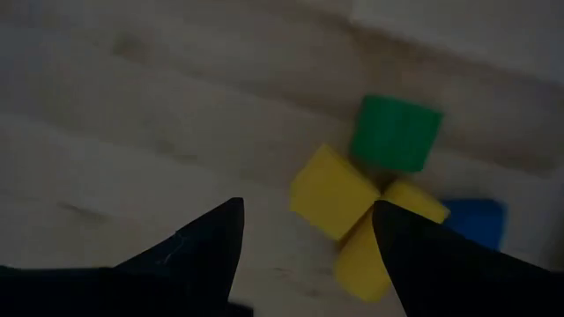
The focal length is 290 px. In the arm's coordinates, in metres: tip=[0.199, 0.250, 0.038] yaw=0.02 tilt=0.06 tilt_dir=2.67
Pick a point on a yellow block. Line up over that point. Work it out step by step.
Yellow block: pixel (333, 194)
Going straight down, the gripper lands at: (310, 185)
Error right in the image ≈ 0.011 m
Error up in the image ≈ -0.003 m
Image right, in the arm's axes = (cos(yaw), sin(yaw)) = (cos(0.02), sin(0.02)) = (1.000, 0.020)
Image up, in the arm's axes = (-sin(yaw), cos(yaw)) = (-0.020, 1.000)
Move = error right · image right + error up · image up = 0.011 · (1.000, 0.020) + (-0.003) · (-0.020, 1.000) = (0.011, -0.003) m
Target = tip + move = (0.199, 0.250) + (0.011, -0.003) = (0.210, 0.247) m
Distance to move = √(0.011² + (-0.003)²) = 0.011 m
Lined up to begin with (within 0.02 m)? 0.011 < 0.02, so yes
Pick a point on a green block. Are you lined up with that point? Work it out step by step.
Green block: pixel (398, 124)
Going straight down, the gripper lands at: (310, 185)
Error right in the image ≈ 0.042 m
Error up in the image ≈ 0.025 m
Image right, in the arm's axes = (cos(yaw), sin(yaw)) = (cos(0.02), sin(0.02)) = (1.000, 0.020)
Image up, in the arm's axes = (-sin(yaw), cos(yaw)) = (-0.020, 1.000)
Move = error right · image right + error up · image up = 0.042 · (1.000, 0.020) + 0.025 · (-0.020, 1.000) = (0.042, 0.026) m
Target = tip + move = (0.199, 0.250) + (0.042, 0.026) = (0.241, 0.276) m
Distance to move = √(0.042² + 0.026²) = 0.049 m
Lined up (within 0.02 m)? 0.049 ≥ 0.02, so no
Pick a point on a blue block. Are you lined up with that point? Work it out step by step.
Blue block: pixel (477, 219)
Going straight down, the gripper lands at: (310, 185)
Error right in the image ≈ 0.087 m
Error up in the image ≈ -0.022 m
Image right, in the arm's axes = (cos(yaw), sin(yaw)) = (cos(0.02), sin(0.02)) = (1.000, 0.020)
Image up, in the arm's axes = (-sin(yaw), cos(yaw)) = (-0.020, 1.000)
Move = error right · image right + error up · image up = 0.087 · (1.000, 0.020) + (-0.022) · (-0.020, 1.000) = (0.087, -0.020) m
Target = tip + move = (0.199, 0.250) + (0.087, -0.020) = (0.286, 0.230) m
Distance to move = √(0.087² + (-0.020)²) = 0.089 m
Lined up (within 0.02 m)? 0.089 ≥ 0.02, so no
